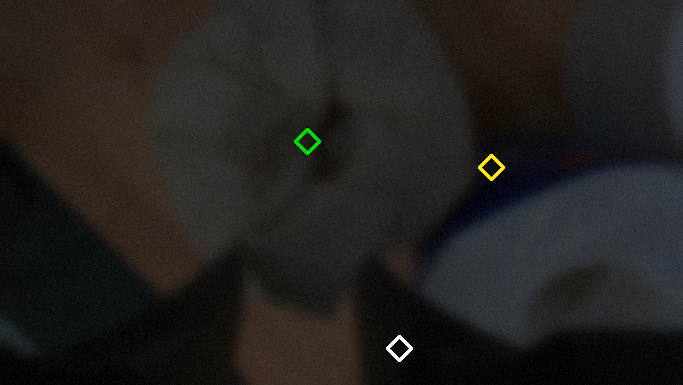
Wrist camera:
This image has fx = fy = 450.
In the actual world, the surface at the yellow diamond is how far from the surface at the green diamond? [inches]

Just about 3.0 inches.

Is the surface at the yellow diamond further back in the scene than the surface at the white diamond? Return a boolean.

true

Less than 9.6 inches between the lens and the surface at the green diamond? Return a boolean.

true

